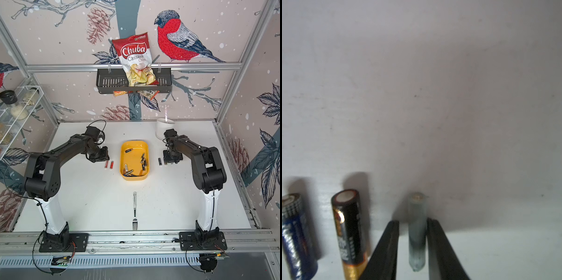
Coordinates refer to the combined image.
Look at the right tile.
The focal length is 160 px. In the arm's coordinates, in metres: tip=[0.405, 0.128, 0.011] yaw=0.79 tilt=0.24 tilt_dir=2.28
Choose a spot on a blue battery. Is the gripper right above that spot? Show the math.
Blue battery: pixel (294, 237)
Spot straight below the gripper: (411, 228)
Error right in the image ~ -0.062 m
Error up in the image ~ 0.006 m (measured parallel to the ground, though from here the point appears below the landing spot)
Image right, in the arm's axes = (cos(yaw), sin(yaw)) = (cos(0.79), sin(0.79)) = (0.704, 0.710)
Image up, in the arm's axes = (-sin(yaw), cos(yaw)) = (-0.710, 0.704)
Move = error right * image right + error up * image up = -0.062 * (0.704, 0.710) + 0.006 * (-0.710, 0.704) = (-0.048, -0.040) m
Goal = tip + move = (0.405, 0.128) + (-0.048, -0.040) = (0.357, 0.088) m
Distance to move = sqrt((-0.048)**2 + (-0.040)**2) = 0.062 m
Lined up (within 0.02 m)? 0.062 >= 0.02, so no
